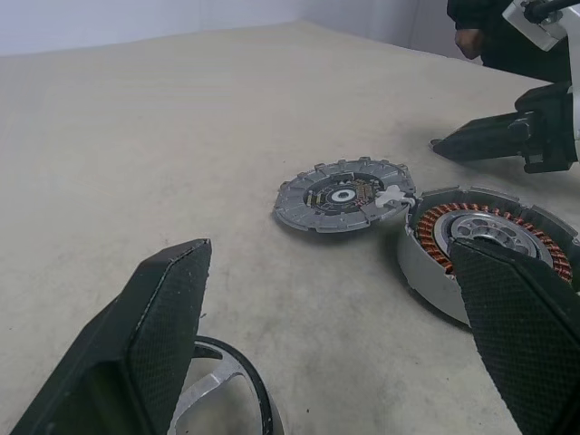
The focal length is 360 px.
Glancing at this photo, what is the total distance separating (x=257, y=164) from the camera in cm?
26.6

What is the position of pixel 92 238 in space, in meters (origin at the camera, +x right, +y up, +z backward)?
(-0.109, -0.012, -0.196)

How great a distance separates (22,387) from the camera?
0.130 m

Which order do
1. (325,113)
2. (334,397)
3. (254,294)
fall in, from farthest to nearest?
(325,113) → (254,294) → (334,397)

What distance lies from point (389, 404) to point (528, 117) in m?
0.207

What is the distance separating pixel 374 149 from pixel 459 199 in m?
0.103

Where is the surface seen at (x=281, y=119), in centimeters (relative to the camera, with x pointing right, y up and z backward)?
(-0.9, 9.2, -33.5)

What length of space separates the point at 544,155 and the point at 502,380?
216 mm

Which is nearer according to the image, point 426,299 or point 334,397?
point 334,397

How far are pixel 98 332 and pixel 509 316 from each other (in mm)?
79

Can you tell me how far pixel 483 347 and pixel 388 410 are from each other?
0.059 m

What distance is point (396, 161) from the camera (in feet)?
0.906

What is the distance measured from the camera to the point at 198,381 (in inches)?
4.98

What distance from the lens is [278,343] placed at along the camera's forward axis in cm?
14.9

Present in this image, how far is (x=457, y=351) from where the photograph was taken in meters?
0.148

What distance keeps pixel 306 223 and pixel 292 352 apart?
0.070 m

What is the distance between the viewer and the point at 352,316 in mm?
161

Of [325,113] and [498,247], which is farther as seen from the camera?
[325,113]

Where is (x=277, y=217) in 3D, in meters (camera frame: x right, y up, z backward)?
(-0.008, 0.000, -0.217)

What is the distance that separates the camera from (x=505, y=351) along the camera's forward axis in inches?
2.97

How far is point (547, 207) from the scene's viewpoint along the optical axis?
0.233 m

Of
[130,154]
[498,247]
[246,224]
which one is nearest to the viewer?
[498,247]

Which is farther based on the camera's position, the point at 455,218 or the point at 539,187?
the point at 539,187
